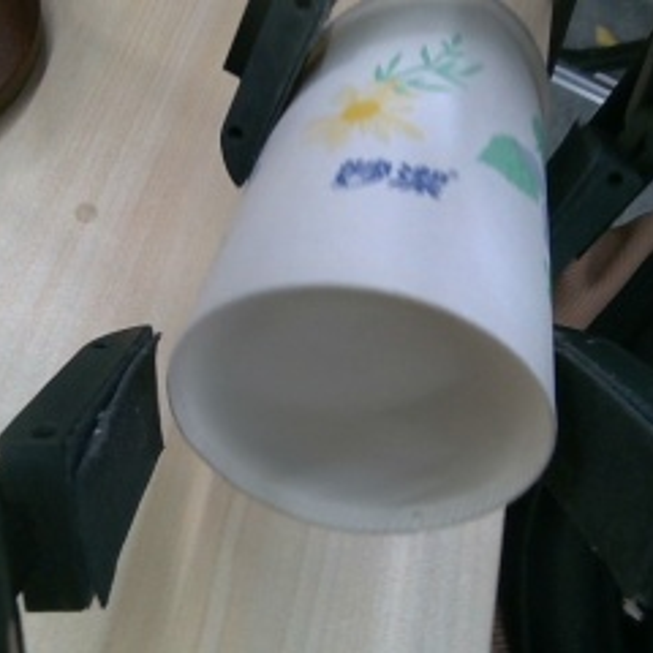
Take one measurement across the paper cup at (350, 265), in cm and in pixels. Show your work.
Real size ~ 4.6 cm
Edges: (216, 265), (545, 265)
Size in the image = 545 - 216 = 329 px
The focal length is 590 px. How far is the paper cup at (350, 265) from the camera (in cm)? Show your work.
Distance = focal length * real size / size in the image = 590 * 4.6 / 329 = 8.2 cm
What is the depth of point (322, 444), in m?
0.090
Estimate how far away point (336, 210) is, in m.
0.075
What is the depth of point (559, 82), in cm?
130.5
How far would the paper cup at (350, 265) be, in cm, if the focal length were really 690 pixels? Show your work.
Distance = focal length * real size / size in the image = 690 * 4.6 / 329 = 9.6 cm
